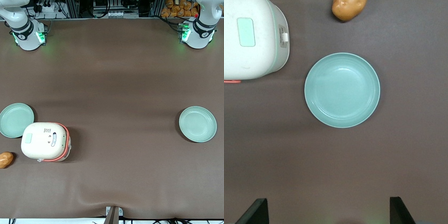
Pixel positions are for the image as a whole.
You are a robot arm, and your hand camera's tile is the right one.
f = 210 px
The width of the pale green plate at (x=341, y=90) is 19.9 cm.
The true width of the button at (x=247, y=32) is 2.5 cm.
The distance between the lens and the rice cooker at (x=224, y=39) is 34.6 cm.
Of the two, the button at (x=247, y=32) and the pale green plate at (x=341, y=90), the farther is the pale green plate.
